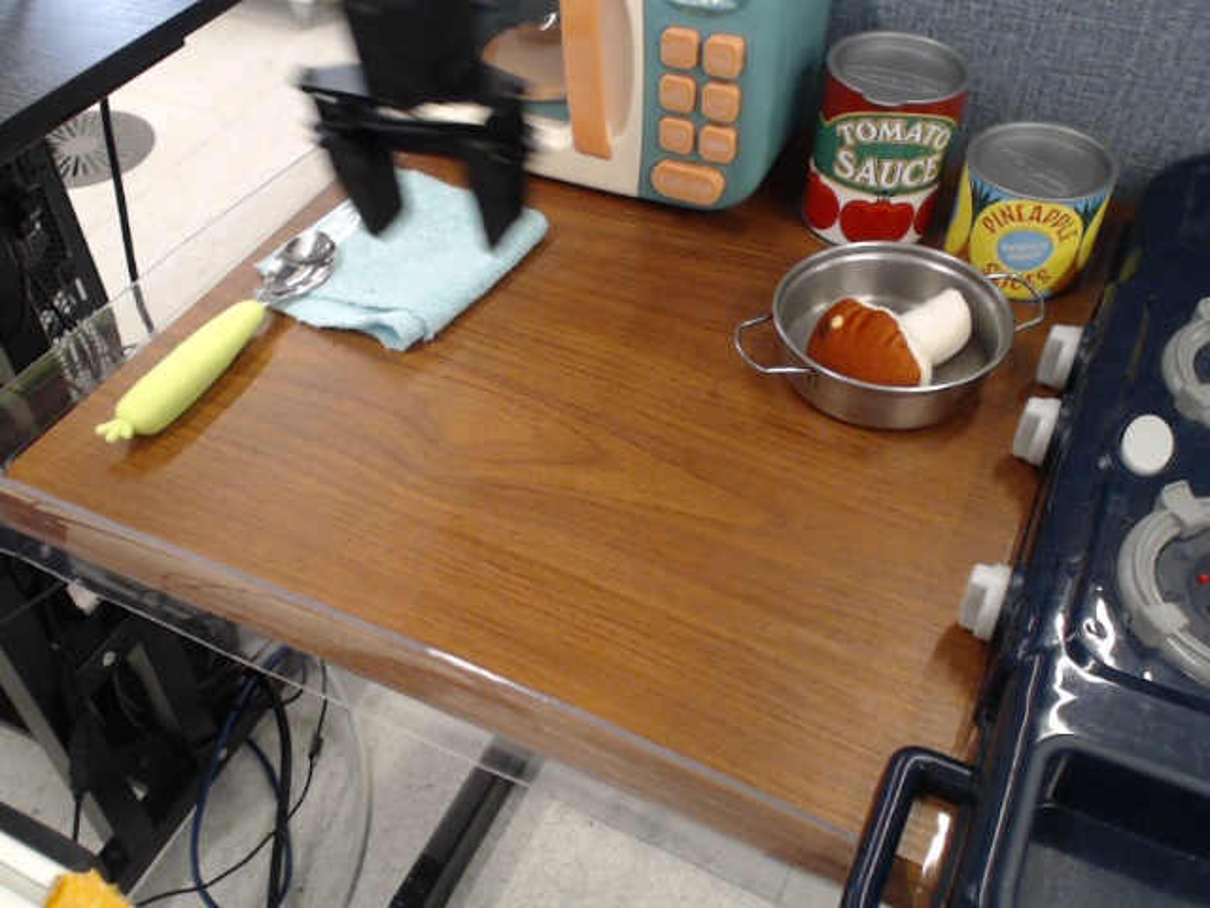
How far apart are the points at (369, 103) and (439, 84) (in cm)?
4.9
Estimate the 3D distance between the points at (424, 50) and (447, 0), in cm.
2.3
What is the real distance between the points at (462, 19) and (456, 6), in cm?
0.6
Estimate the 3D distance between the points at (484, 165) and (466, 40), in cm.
5.2
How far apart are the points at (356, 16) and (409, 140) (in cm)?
5.4
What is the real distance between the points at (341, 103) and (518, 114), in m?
0.079
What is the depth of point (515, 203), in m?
0.467
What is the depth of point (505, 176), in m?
0.437
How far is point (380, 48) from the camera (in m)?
0.417
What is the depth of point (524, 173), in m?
0.459
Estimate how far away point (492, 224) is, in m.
0.454
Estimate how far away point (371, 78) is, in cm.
42.8
